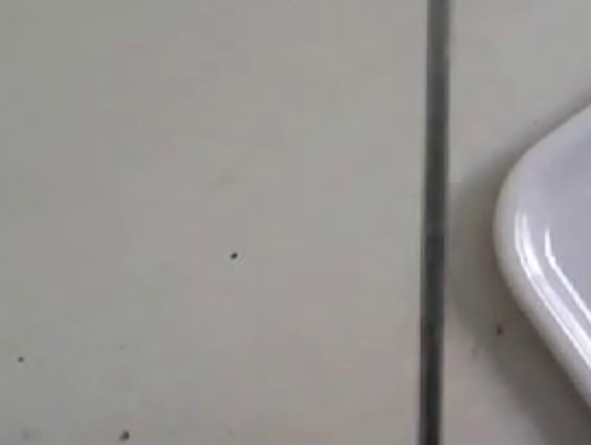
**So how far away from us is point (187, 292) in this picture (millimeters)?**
Its depth is about 273 mm.

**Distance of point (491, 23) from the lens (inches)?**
Roughly 12.0 in from the viewpoint.

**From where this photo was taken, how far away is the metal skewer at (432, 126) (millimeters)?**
About 295 mm from the camera.

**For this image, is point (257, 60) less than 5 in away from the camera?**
No.

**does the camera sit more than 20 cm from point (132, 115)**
Yes.

